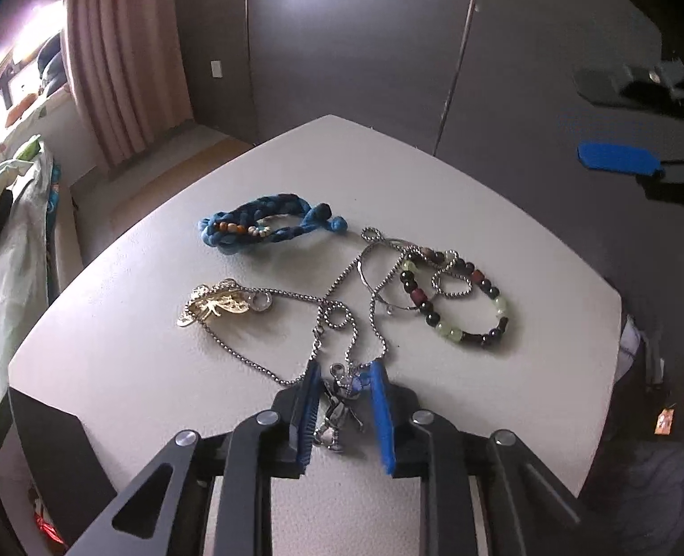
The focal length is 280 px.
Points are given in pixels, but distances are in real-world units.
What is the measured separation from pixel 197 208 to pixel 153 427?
0.145m

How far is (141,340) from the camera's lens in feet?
0.382

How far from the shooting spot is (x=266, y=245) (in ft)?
0.511

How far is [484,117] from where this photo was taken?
43.3cm

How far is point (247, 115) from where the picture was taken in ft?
3.107

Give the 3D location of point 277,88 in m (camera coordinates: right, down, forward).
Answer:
(-0.217, -0.644, 0.752)

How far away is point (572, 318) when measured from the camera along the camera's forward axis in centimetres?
13.3

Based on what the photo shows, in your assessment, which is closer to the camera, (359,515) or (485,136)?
(359,515)

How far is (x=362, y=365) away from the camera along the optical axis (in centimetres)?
11.8

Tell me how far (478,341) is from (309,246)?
105 mm

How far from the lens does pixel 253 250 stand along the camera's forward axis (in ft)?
0.501

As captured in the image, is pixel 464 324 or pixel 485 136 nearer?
pixel 464 324

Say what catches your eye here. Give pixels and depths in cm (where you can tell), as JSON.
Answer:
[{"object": "gold charm", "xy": [216, 303], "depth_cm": 12.7}, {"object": "blue braided bracelet", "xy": [265, 226]}, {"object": "beaded bracelet", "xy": [462, 297]}, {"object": "chain necklace", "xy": [329, 296]}]

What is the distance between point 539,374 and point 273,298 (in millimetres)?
149

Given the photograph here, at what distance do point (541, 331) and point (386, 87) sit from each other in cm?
63.4

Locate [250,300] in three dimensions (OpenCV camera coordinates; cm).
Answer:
(-4.6, 1.1, 13.2)

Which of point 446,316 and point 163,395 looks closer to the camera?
point 163,395

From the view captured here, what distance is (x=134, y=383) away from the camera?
103 millimetres
